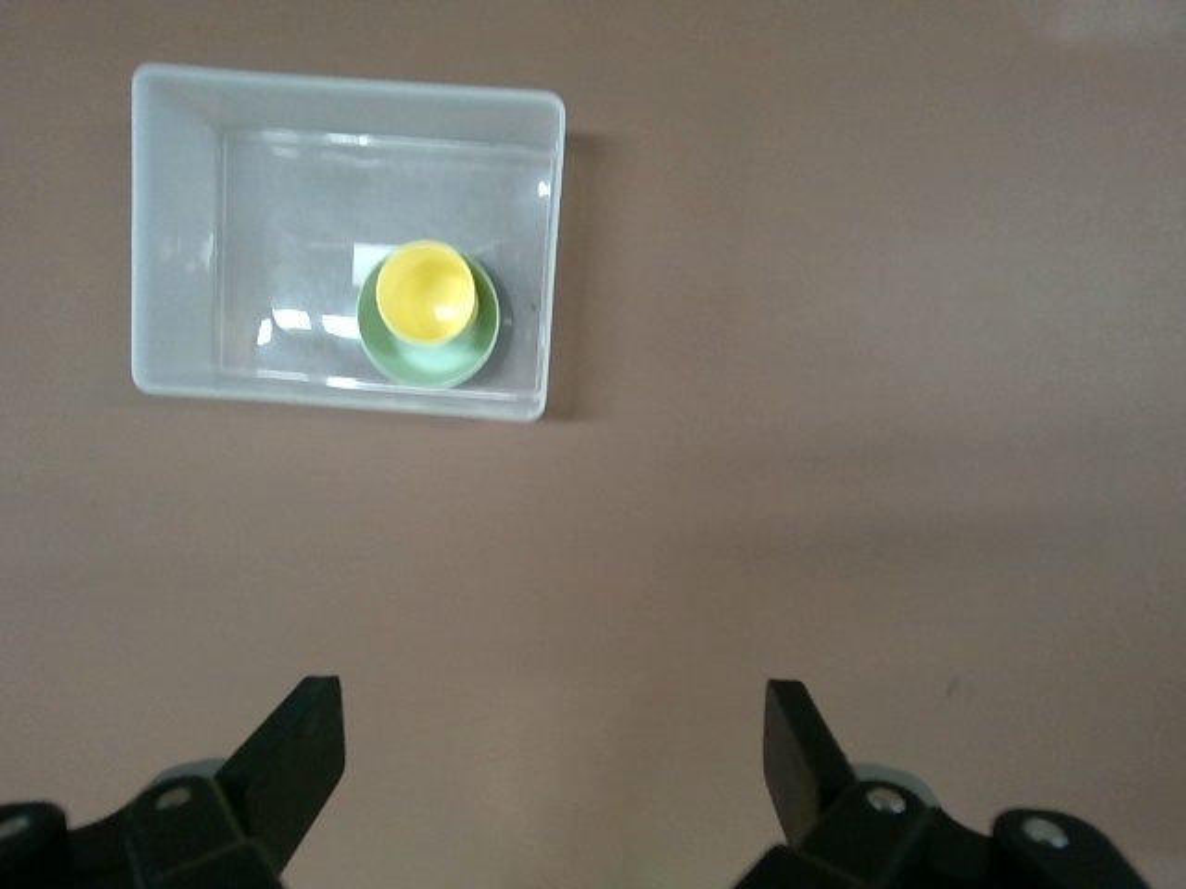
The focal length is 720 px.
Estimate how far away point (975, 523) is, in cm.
65.3
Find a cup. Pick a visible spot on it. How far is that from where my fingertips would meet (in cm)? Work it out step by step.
Where the fingertips would meet: at (553, 723), depth ≈ 16.4 cm
Cup: at (427, 291), depth ≈ 54.5 cm
Ahead = object depth − fingertip depth = 54.5 − 16.4 = 38.1 cm
Right of the fingertips ≈ -12.0 cm
Down from the fingertips ≈ -18.4 cm
Straight-line distance = √(ahead² + right² + down²) = √(38.1² + (-12.0)² + (-18.4)²) = 44.0 cm
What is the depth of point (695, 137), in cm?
61.7
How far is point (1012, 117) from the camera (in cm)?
61.2
